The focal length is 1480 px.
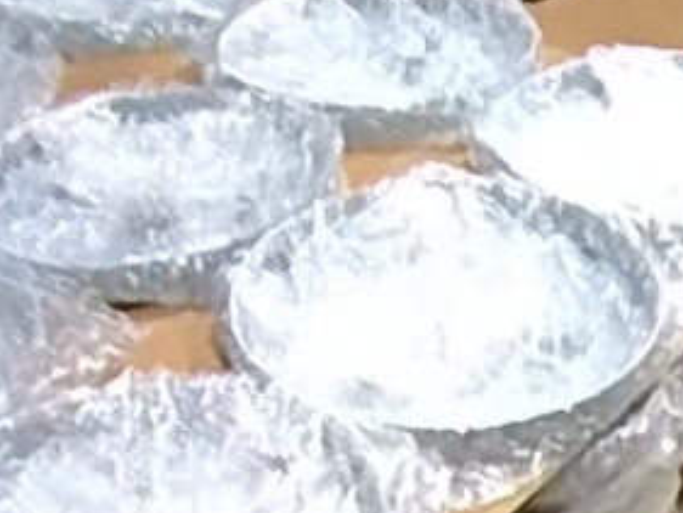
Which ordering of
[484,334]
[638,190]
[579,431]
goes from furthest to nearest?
[638,190] > [484,334] > [579,431]

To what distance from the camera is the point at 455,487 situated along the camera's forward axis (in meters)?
0.405

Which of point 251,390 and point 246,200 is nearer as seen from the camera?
point 251,390

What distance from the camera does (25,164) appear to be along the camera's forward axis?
1.857 feet

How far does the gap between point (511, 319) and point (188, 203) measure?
13.2 cm

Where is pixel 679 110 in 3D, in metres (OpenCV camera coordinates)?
(0.134, -0.058, 0.585)

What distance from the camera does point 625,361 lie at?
0.442 m

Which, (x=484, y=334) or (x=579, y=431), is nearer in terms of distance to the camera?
(x=579, y=431)

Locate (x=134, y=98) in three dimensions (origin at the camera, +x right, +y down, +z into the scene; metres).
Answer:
(-0.083, -0.063, 0.599)

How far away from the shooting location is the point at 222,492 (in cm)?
40.9

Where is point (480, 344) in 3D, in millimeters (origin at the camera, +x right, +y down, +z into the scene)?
(44, 28, 467)

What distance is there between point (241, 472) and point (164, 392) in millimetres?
38

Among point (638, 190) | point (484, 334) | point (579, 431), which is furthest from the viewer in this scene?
point (638, 190)

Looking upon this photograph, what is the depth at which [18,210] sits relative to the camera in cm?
53.3

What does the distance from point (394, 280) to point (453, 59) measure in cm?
17.1

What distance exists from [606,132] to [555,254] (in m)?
0.097

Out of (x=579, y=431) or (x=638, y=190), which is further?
(x=638, y=190)

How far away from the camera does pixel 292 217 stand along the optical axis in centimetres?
51.4

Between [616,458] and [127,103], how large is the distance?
0.263 meters

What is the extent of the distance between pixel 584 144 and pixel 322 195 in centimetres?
11.2

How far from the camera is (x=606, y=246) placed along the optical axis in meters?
0.494

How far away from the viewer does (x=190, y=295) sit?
49.0cm

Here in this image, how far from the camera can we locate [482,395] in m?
0.450
